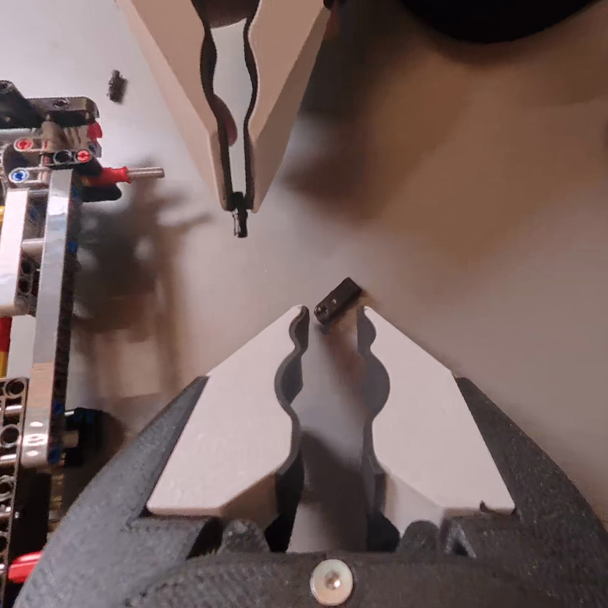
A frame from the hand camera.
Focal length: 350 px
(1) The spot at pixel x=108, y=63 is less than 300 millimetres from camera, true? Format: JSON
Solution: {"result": true}
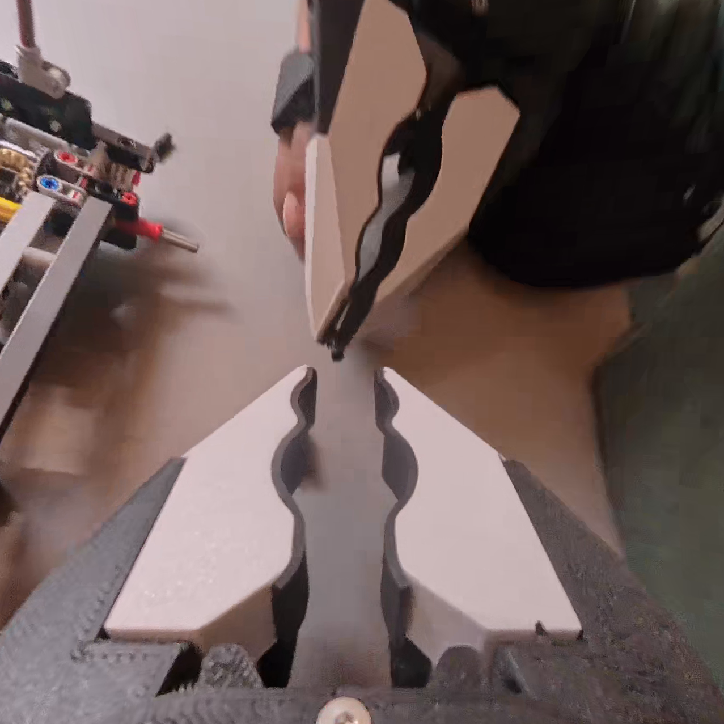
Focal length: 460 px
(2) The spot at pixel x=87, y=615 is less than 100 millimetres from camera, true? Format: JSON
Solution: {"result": true}
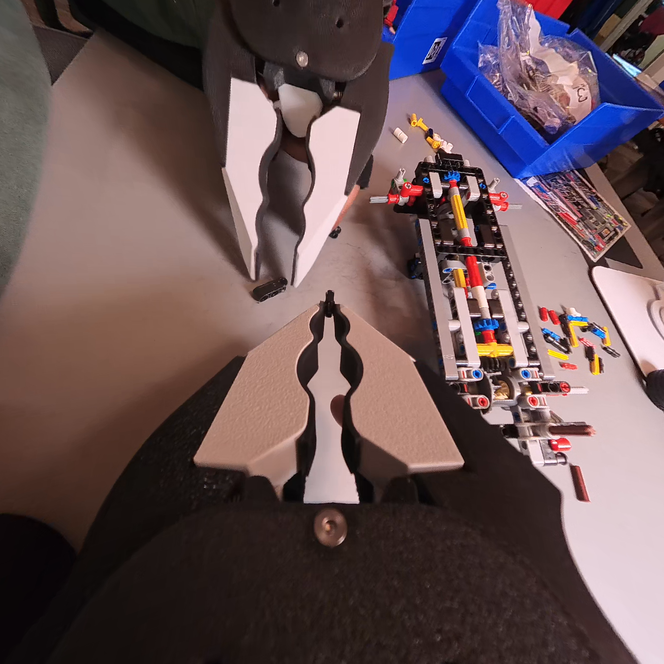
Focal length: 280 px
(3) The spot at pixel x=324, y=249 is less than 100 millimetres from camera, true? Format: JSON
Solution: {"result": false}
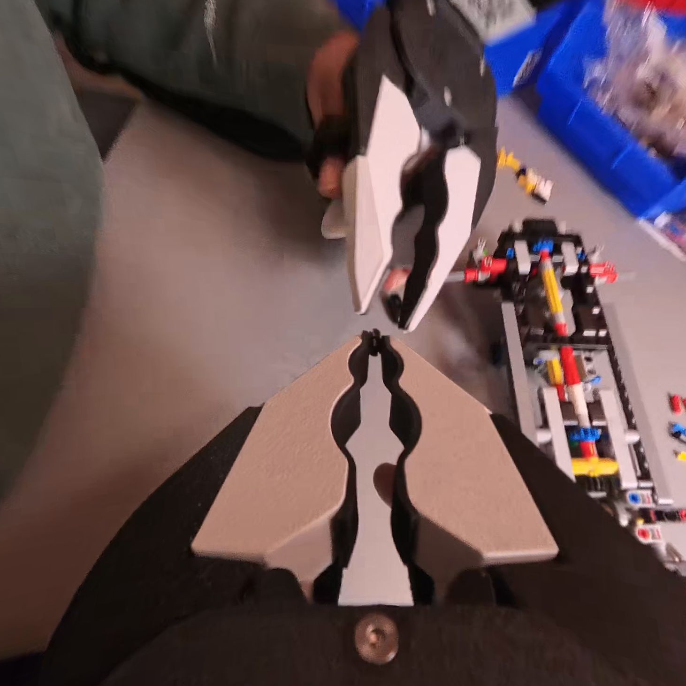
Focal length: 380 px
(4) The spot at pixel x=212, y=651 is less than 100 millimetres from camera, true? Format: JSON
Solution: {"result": true}
